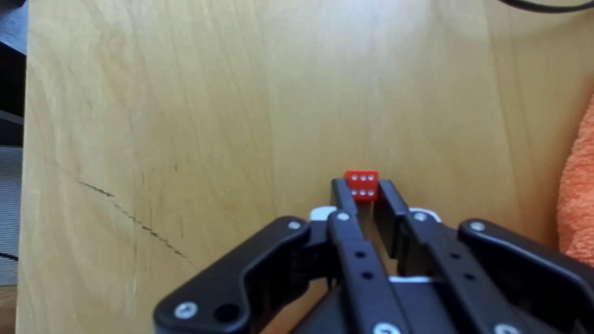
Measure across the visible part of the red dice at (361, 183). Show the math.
Actual size ≈ 1.6 cm
Endpoints: (361, 170), (361, 201)
Size in pixels = 201 - 170 = 31 px
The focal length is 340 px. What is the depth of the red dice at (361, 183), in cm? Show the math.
Distance from the camera = focal length * actual size / size in pixels = 340 * 1.6 / 31 = 17.5 cm
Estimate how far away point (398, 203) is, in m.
0.14
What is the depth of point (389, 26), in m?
0.19
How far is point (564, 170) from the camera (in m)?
0.16
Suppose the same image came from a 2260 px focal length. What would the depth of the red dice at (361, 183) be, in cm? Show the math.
Distance from the camera = focal length * actual size / size in pixels = 2260 * 1.6 / 31 = 116.6 cm
